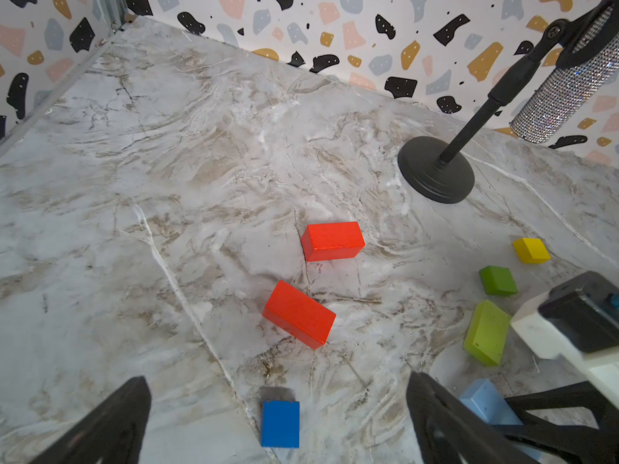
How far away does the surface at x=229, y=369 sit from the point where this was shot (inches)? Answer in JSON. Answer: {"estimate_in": 8.7}
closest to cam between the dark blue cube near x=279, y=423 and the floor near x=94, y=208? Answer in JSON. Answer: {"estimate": "dark blue cube"}
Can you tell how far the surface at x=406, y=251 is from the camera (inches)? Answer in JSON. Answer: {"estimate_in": 13.4}
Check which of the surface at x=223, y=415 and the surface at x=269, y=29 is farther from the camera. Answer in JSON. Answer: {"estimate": "surface at x=269, y=29"}
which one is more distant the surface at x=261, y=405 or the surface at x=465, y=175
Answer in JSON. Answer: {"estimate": "surface at x=465, y=175"}
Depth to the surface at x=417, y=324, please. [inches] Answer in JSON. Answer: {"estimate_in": 11.6}
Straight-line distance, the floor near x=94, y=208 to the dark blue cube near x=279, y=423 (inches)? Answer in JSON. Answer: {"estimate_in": 10.5}
